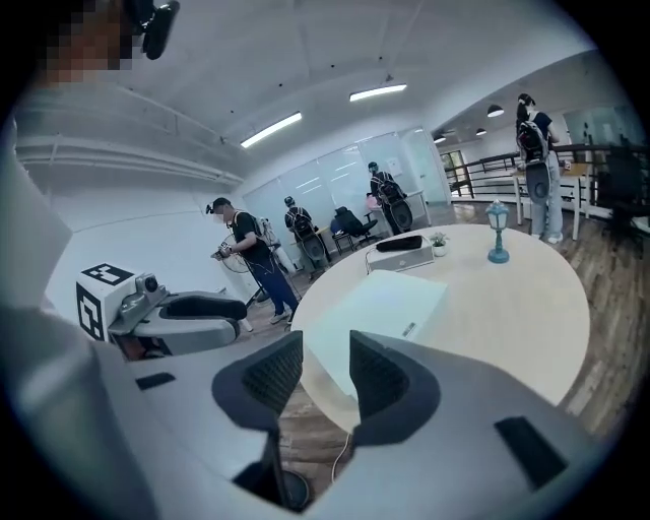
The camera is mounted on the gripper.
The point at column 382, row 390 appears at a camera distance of 2.5 in.
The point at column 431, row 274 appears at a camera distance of 17.3 in.
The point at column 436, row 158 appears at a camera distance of 128.8 in.
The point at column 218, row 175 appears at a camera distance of 102.0 in.
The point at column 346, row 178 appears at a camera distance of 138.3 in.
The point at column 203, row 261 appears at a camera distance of 85.3 in.
